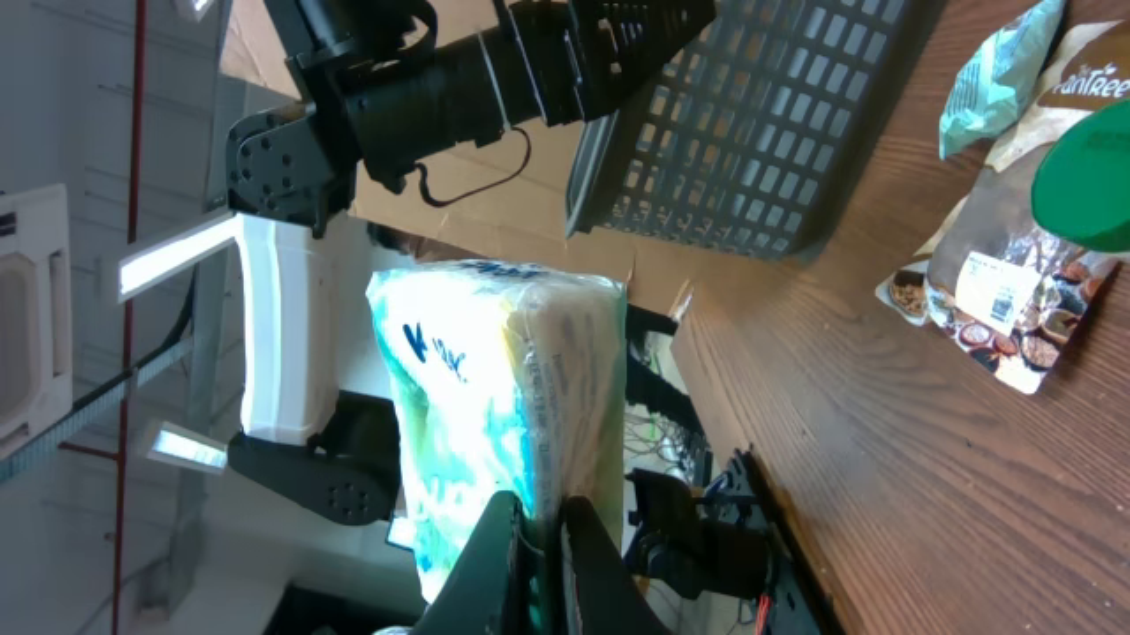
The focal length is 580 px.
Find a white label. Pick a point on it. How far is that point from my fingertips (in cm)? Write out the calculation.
Where the fingertips would meet: pixel (558, 524), depth ≈ 9.5 cm
White label: pixel (994, 291), depth ≈ 35.0 cm
Forward = object depth - fingertip depth = 35.0 - 9.5 = 25.5 cm
Right of the fingertips ≈ 26.8 cm
Down from the fingertips ≈ -4.9 cm
Total distance = √(forward² + right² + down²) = √(25.5² + 26.8² + (-4.9)²) = 37.3 cm
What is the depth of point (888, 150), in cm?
56.3
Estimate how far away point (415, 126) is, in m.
0.33
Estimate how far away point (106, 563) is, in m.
3.76
